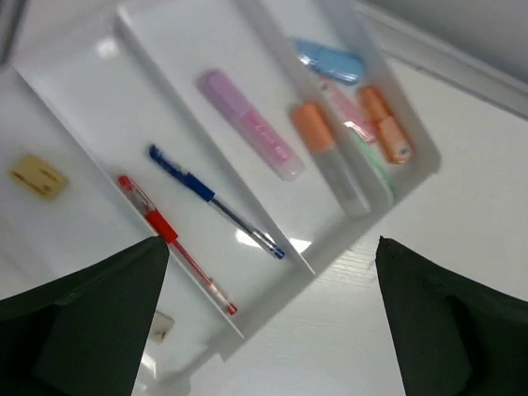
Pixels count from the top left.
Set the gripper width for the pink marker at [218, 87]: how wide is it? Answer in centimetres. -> 2.4 centimetres
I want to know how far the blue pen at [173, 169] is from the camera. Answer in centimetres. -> 30.7 centimetres
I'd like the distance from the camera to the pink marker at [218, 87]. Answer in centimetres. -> 31.2 centimetres
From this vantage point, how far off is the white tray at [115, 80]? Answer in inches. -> 11.6 inches
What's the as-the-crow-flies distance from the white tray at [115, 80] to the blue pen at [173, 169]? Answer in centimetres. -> 8.4 centimetres
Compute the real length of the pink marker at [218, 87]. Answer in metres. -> 0.120 metres
